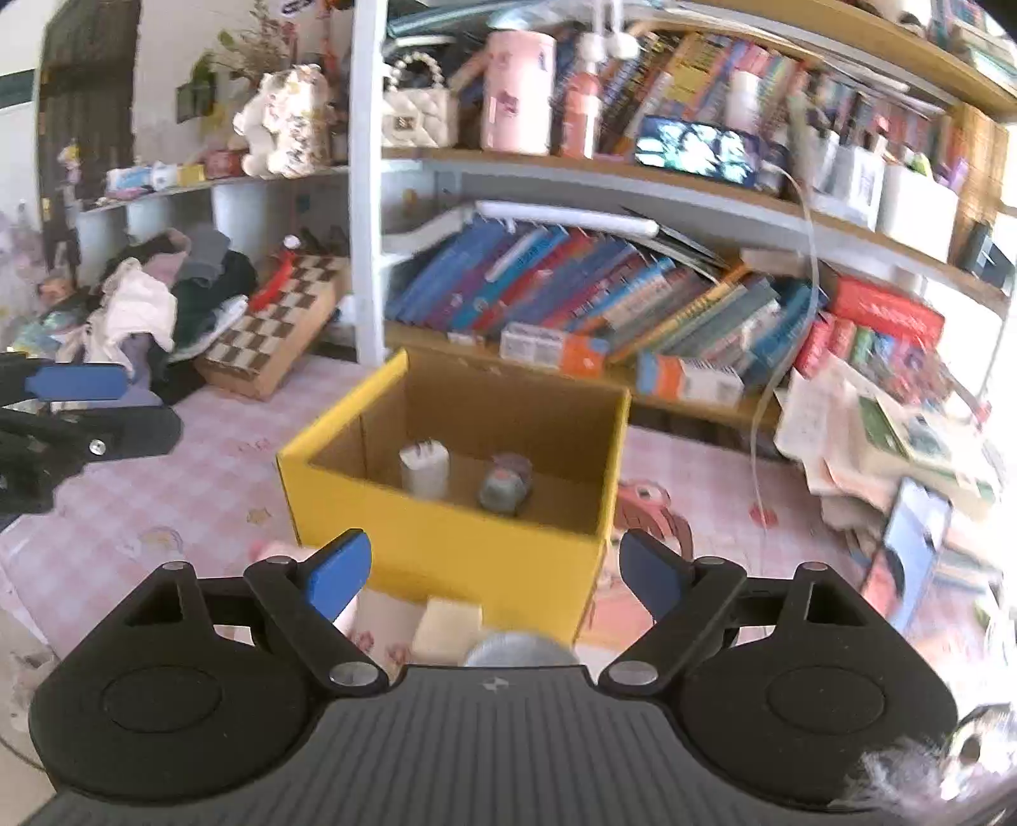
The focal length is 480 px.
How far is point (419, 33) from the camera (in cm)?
47.5
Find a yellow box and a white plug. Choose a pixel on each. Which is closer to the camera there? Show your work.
Yellow box: pixel (445, 553), depth ~ 30.8 cm
White plug: pixel (424, 469), depth ~ 43.6 cm
Depths: 30.8 < 43.6
Closer to the camera: yellow box
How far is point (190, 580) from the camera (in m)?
0.072
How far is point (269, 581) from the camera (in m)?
0.080
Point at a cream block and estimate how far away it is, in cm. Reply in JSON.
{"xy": [449, 626], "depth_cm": 31.1}
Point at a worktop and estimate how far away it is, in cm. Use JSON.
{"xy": [191, 483], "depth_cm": 45.4}
